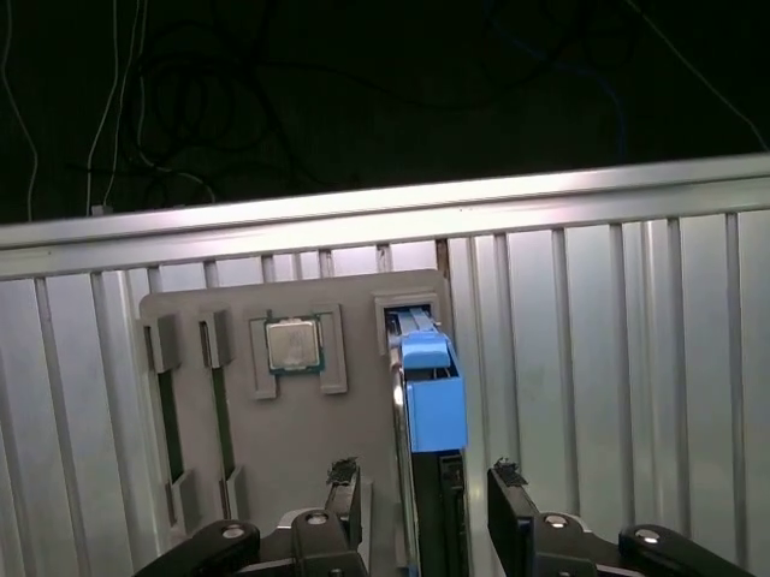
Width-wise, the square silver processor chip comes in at 1.4 inches.
